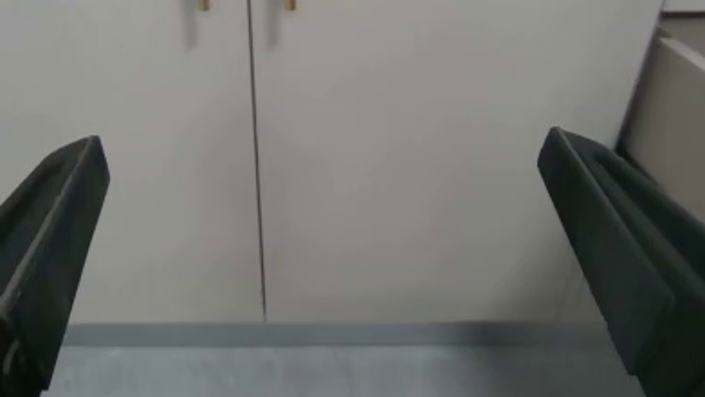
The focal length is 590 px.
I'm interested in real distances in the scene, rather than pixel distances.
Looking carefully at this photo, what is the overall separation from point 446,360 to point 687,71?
1.721 ft

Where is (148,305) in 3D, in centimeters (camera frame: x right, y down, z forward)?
(-27.7, 14.5, 76.8)

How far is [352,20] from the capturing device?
1.851ft

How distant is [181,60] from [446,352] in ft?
2.008

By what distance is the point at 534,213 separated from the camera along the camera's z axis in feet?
2.432

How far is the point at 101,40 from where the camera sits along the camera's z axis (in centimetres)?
54.3

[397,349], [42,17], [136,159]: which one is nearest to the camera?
[42,17]

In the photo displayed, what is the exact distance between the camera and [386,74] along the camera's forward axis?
60.5 centimetres

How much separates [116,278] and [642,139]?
0.646 meters

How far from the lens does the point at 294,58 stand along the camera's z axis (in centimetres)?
58.1

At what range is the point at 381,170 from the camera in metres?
0.677

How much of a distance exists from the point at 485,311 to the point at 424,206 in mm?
216

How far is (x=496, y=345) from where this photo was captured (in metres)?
0.948

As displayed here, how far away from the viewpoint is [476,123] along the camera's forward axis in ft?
2.142

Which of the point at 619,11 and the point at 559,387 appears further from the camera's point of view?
the point at 559,387

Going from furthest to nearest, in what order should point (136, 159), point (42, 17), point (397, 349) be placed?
1. point (397, 349)
2. point (136, 159)
3. point (42, 17)

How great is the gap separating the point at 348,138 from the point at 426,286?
261mm

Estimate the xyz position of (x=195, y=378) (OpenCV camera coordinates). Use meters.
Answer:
(-0.234, 0.266, 0.854)

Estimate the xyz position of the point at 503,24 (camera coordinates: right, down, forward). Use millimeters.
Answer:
(146, -171, 587)

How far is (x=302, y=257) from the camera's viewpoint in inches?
29.39

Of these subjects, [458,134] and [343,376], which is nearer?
[458,134]

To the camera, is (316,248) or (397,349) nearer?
(316,248)

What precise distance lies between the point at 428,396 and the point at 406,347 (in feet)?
0.288
